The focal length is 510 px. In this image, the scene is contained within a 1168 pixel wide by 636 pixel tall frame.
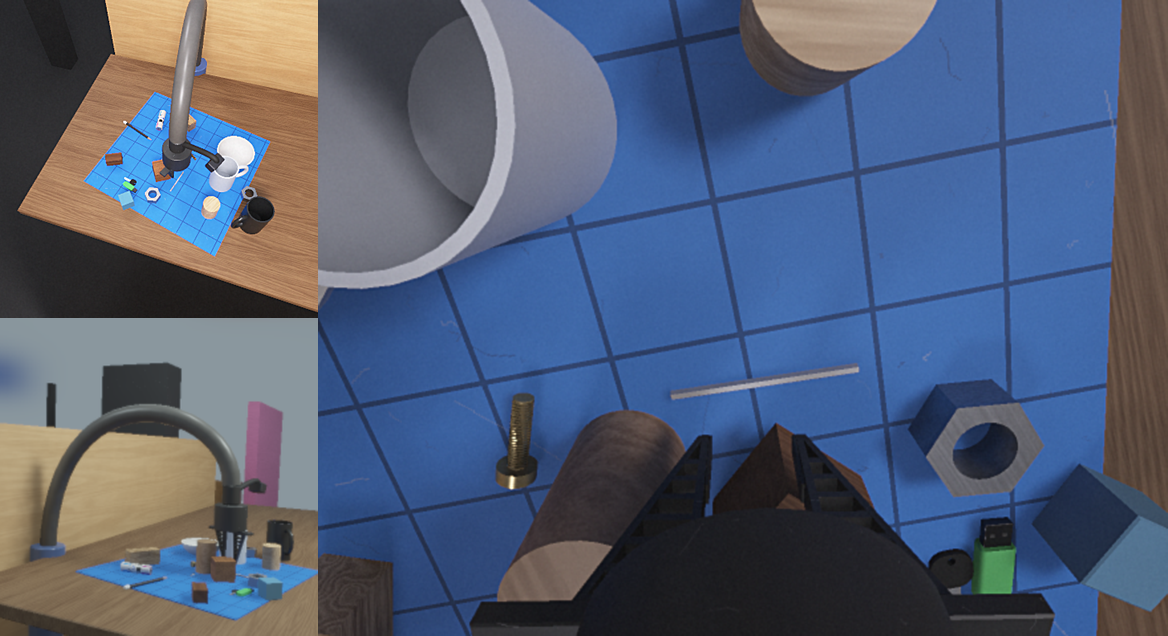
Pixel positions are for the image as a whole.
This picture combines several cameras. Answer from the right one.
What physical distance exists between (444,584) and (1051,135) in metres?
0.304

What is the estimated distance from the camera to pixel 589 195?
0.169m

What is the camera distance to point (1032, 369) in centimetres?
20.2

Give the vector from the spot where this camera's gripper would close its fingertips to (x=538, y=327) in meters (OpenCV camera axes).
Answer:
(-0.080, -0.039, 0.016)

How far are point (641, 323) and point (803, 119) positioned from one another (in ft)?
0.304

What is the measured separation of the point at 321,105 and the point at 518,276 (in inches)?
2.86

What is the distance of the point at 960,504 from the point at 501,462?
192 millimetres

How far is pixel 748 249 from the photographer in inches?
7.24

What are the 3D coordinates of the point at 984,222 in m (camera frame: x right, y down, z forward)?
(0.087, -0.034, 0.183)

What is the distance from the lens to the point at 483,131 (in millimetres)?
165

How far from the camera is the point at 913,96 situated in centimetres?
17.0

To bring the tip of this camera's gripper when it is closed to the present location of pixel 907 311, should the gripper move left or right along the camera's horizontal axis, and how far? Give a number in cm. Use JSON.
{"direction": "right", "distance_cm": 5.9}

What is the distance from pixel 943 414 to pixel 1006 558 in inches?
3.31

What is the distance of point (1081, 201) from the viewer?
0.182m

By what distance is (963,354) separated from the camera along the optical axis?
0.654ft

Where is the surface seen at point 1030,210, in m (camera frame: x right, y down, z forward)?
(0.103, -0.038, 0.183)

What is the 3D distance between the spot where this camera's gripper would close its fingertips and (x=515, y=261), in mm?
106

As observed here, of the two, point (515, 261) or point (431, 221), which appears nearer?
point (431, 221)

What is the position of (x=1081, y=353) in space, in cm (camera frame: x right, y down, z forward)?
(13.3, 1.4, 20.1)

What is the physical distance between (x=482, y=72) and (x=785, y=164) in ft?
0.331

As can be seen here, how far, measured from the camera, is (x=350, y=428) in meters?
0.202

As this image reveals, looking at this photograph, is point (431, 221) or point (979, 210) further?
point (979, 210)

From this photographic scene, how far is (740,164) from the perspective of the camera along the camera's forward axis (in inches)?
6.88
